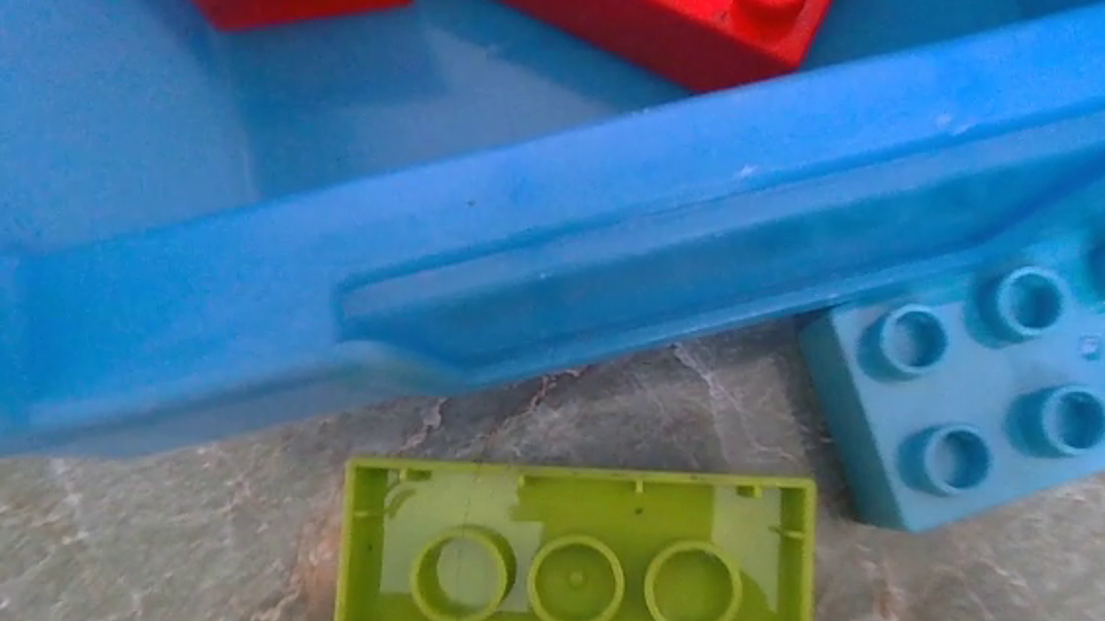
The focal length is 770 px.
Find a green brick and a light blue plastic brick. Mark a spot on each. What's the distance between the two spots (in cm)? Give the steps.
Green brick: pixel (502, 582), depth ≈ 10.3 cm
Light blue plastic brick: pixel (1060, 361), depth ≈ 10.1 cm
Offset in the image plane ≈ 8.0 cm
Depth offset = 10.3 - 10.1 = 0.2 cm
Straight-line distance = √(offset in the image plane² + depth offset²) = √(8.0² + 0.2²) = 8.0 cm
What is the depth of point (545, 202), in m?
0.065
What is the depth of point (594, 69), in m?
0.122
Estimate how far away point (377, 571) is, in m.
0.107
